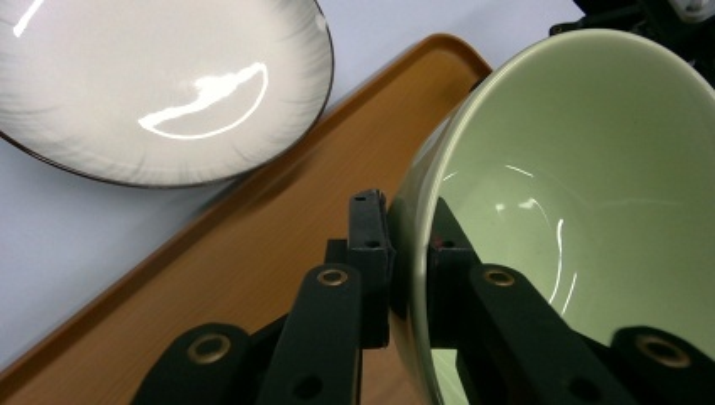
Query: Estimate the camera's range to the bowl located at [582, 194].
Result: The distance from the camera to the bowl located at [582, 194] is 18.4 cm.
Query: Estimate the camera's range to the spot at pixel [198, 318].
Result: The distance from the camera to the spot at pixel [198, 318] is 20.8 cm.
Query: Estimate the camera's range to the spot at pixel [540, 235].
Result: The distance from the camera to the spot at pixel [540, 235] is 18.6 cm.
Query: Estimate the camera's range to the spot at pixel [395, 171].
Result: The distance from the camera to the spot at pixel [395, 171] is 31.1 cm.
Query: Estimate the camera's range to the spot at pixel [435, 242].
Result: The distance from the camera to the spot at pixel [435, 242] is 8.2 cm.
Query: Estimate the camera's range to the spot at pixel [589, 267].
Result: The distance from the camera to the spot at pixel [589, 267] is 18.6 cm.
